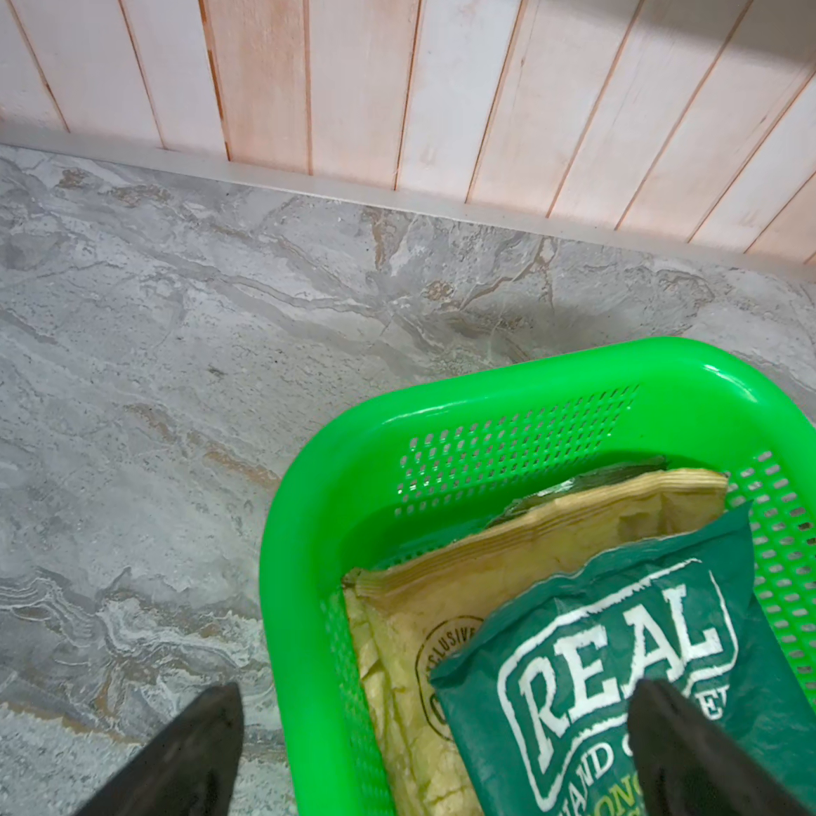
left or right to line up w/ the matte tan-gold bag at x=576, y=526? Right
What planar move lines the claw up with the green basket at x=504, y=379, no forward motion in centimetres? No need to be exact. Right: 3 cm and up: 1 cm
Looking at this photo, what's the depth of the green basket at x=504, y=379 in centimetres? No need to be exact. 21 cm
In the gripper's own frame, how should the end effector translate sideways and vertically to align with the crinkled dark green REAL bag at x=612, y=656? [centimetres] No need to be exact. Right: 8 cm and down: 8 cm
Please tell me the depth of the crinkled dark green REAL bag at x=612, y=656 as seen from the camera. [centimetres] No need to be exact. 20 cm
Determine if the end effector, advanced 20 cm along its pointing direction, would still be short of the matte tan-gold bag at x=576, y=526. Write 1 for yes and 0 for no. 0
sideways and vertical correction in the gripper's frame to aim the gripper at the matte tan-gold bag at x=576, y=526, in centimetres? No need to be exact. Right: 7 cm and down: 6 cm
